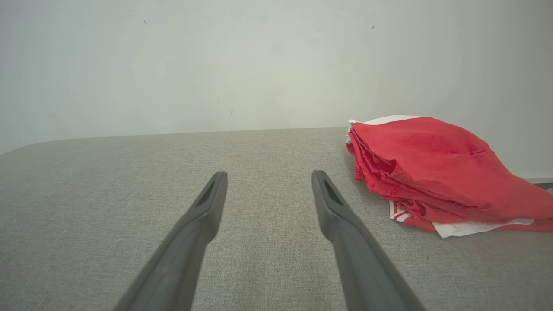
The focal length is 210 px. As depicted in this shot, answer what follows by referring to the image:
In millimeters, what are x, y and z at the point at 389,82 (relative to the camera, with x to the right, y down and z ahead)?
(307, -246, 574)

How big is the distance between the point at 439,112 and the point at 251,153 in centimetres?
59.3

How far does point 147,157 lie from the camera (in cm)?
36.7

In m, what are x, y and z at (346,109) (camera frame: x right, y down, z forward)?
(0.200, -0.184, 0.612)

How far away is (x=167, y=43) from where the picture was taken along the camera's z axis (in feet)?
1.767

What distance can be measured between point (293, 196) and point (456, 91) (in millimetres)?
634

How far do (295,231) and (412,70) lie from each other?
22.97 inches

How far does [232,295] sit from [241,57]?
553mm

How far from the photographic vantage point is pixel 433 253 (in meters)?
0.199

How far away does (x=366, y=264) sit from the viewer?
64 millimetres

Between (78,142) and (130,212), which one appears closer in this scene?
(130,212)

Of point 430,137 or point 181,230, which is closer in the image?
point 181,230

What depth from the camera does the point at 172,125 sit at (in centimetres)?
64.9

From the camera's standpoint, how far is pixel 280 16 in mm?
504

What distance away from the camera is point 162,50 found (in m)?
0.546

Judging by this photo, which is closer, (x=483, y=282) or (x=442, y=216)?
(x=483, y=282)

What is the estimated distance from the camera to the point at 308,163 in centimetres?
32.7

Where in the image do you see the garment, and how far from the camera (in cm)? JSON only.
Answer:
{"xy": [436, 169], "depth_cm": 23.4}
